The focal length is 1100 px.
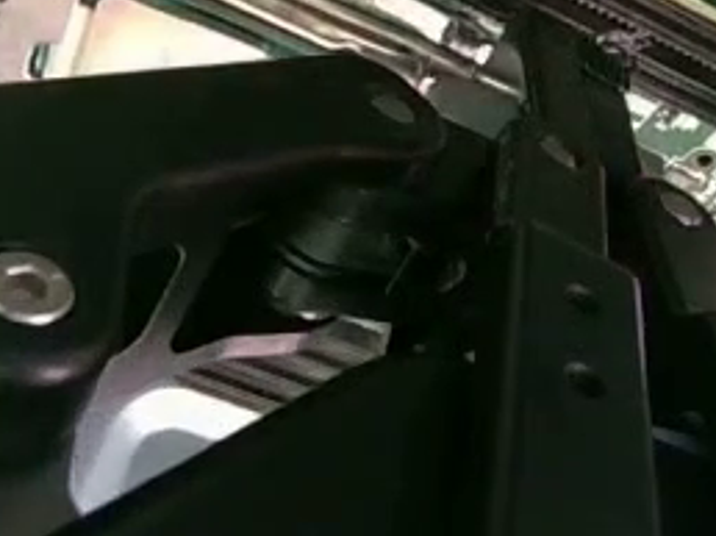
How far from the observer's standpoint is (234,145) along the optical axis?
0.311 feet

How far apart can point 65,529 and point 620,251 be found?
70mm

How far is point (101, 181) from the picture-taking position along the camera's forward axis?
8.5 cm

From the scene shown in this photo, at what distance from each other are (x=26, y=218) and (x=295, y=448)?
24 mm

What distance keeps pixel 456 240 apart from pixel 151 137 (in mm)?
35

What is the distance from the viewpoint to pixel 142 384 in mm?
99

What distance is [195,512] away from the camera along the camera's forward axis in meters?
0.07

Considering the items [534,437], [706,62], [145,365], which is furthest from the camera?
[706,62]

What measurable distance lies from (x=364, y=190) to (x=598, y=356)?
3.2 cm

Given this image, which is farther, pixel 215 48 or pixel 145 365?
pixel 215 48

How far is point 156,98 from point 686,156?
109mm

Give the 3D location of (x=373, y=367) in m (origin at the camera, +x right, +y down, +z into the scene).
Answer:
(0.001, 0.007, 0.086)

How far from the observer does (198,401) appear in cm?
25.7

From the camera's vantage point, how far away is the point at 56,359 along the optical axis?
2.79 inches

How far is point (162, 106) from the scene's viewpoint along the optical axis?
0.10 m

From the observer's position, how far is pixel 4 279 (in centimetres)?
7.4

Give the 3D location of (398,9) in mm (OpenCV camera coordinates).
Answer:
(6, -39, 163)

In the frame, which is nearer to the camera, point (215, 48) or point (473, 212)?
point (473, 212)

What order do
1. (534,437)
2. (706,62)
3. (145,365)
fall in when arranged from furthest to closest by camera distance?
(706,62) → (145,365) → (534,437)

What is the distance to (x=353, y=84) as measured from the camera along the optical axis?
0.371 feet

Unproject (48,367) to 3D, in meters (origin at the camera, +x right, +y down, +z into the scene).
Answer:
(-0.019, 0.006, 0.070)

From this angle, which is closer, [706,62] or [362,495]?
[362,495]
